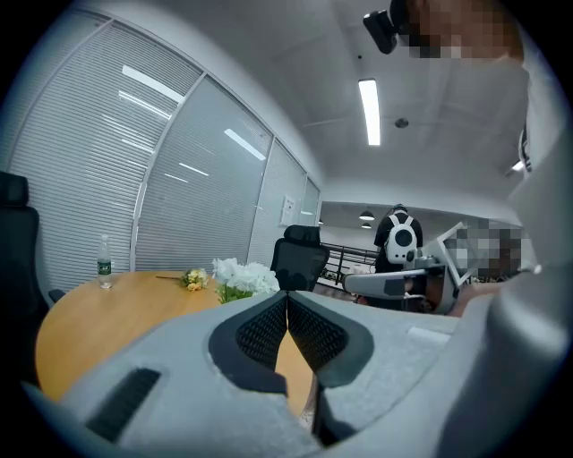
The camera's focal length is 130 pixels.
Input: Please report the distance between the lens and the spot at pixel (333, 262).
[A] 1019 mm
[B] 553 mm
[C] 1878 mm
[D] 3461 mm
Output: D
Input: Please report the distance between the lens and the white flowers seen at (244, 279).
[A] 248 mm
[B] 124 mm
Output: A
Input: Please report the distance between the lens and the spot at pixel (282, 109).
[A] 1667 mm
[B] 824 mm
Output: A
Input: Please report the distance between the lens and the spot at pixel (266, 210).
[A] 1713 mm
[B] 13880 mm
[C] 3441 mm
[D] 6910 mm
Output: A
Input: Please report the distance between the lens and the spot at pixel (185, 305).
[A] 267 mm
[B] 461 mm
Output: B
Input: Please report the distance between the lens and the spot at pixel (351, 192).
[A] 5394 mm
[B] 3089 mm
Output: B
